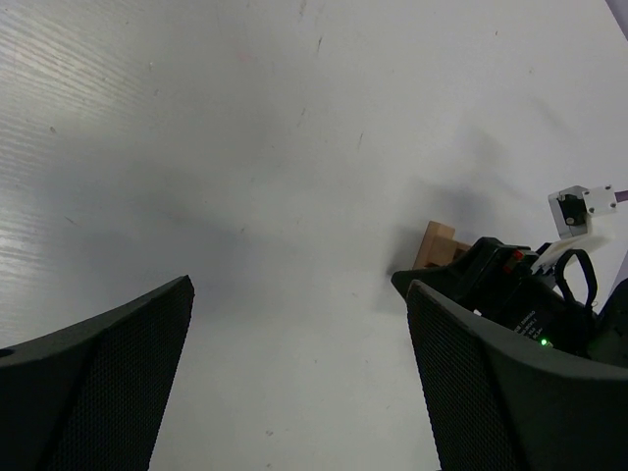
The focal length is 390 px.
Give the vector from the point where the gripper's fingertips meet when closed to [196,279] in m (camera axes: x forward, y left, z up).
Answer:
(0.150, 0.085, -0.015)

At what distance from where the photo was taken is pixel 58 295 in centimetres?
25.2

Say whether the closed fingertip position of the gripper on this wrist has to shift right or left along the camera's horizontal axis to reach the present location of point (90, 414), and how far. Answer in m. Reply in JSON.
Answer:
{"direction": "left", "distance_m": 0.042}

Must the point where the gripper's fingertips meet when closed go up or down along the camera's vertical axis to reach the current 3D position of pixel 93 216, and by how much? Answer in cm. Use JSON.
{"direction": "up", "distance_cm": 3.2}

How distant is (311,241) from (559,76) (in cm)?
40.4

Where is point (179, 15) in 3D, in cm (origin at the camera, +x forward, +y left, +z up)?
(24.7, 8.7, 14.5)

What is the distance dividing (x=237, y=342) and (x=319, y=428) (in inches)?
6.29

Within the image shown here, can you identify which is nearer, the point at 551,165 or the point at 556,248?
the point at 556,248

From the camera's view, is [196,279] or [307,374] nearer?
[196,279]

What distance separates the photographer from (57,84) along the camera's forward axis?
223 millimetres

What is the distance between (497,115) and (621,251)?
52.4 cm

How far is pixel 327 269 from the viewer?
1.198ft

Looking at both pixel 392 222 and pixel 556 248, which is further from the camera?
pixel 392 222

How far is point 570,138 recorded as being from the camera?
21.11 inches

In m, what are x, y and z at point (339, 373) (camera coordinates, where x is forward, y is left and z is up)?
(0.411, -0.028, -0.145)

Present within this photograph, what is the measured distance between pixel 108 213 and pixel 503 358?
254 mm

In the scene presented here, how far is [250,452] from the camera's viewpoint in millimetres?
375

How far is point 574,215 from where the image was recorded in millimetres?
297

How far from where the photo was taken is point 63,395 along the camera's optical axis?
7.3 centimetres

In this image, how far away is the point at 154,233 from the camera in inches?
10.77

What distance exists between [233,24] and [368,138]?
0.15 m

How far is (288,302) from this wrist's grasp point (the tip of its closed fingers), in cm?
20.8

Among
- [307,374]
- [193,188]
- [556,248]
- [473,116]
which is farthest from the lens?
[473,116]

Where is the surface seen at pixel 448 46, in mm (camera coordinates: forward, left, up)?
(374, -134, 188)

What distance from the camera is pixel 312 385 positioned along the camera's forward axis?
1.294 feet

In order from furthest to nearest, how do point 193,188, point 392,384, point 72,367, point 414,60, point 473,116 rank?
1. point 392,384
2. point 473,116
3. point 414,60
4. point 193,188
5. point 72,367

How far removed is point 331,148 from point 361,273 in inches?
5.15
